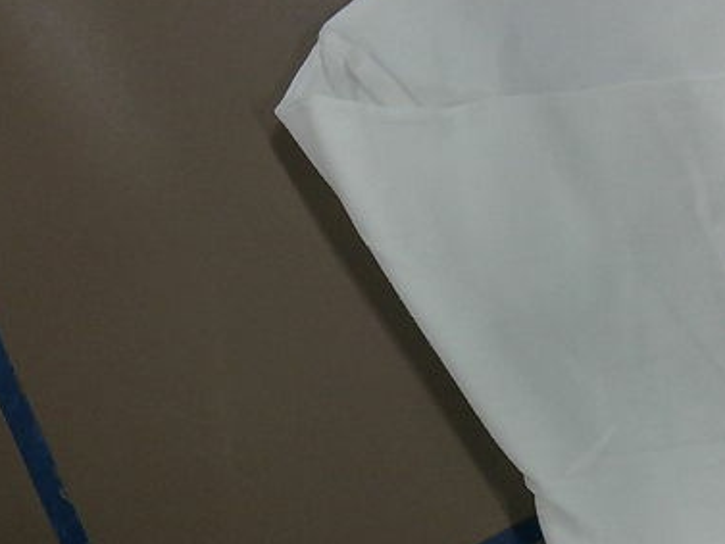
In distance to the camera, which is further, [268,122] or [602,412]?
[268,122]

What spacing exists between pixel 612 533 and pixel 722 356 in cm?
8.8

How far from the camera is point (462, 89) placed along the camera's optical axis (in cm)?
39.2

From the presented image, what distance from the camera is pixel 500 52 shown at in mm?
397

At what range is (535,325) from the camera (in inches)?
14.36

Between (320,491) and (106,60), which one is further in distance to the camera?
(106,60)

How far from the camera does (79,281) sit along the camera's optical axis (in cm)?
35.9

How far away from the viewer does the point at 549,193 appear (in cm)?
38.1

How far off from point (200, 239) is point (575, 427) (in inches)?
6.67

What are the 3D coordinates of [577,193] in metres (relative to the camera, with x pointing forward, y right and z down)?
(0.382, 0.091, -0.033)

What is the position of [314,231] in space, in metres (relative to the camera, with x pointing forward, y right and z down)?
(0.372, -0.020, -0.016)

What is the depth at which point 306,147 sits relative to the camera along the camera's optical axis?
1.234ft

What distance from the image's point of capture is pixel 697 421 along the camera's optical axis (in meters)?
0.356

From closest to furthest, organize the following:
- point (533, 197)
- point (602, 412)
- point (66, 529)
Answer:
point (66, 529)
point (602, 412)
point (533, 197)

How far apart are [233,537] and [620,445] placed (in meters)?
0.157

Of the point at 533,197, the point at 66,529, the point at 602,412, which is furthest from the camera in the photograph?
the point at 533,197

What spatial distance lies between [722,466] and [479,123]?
17.3 cm

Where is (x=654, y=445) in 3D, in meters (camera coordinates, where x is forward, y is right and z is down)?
(0.352, 0.117, 0.069)

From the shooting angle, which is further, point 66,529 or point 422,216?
point 422,216

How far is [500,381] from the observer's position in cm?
35.8

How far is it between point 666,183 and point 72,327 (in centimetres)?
25.4

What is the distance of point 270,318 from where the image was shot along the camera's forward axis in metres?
0.361

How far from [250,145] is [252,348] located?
8.6 cm
